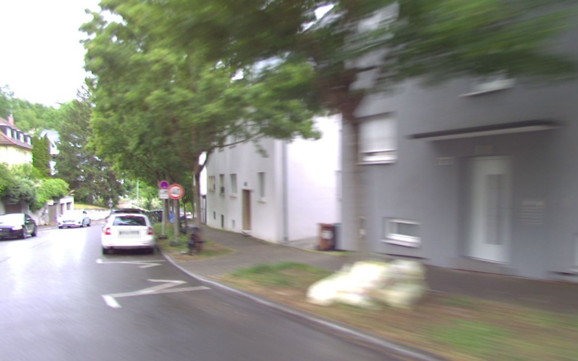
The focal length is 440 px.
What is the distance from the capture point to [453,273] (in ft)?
27.0

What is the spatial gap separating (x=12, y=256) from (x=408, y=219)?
1305 centimetres

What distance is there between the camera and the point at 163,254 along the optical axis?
15491mm

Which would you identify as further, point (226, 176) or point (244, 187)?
point (226, 176)

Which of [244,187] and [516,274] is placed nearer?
[516,274]

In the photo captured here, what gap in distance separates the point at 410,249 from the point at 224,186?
2101 centimetres

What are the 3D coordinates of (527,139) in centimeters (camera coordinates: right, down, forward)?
(419, -71, 741)

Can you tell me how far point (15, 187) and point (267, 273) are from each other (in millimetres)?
36804

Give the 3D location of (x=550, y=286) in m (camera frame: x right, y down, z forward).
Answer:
(4.22, 1.66, 6.64)

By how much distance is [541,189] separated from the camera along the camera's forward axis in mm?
7207

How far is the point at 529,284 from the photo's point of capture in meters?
6.78

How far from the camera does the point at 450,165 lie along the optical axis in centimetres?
891

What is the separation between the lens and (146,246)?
15956 millimetres

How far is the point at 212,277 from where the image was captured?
10066mm

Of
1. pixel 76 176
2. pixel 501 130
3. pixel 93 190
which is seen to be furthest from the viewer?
pixel 93 190

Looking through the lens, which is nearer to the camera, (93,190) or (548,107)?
(548,107)

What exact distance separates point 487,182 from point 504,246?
4.19ft

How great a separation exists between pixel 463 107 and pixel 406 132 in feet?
5.54

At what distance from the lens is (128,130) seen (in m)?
22.0

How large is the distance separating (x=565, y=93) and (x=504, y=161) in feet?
5.29

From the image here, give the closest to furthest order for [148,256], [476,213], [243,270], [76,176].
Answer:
1. [476,213]
2. [243,270]
3. [148,256]
4. [76,176]

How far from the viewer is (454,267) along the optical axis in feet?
28.9

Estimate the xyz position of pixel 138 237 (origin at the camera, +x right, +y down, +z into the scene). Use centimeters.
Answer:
(-524, 198, 1588)
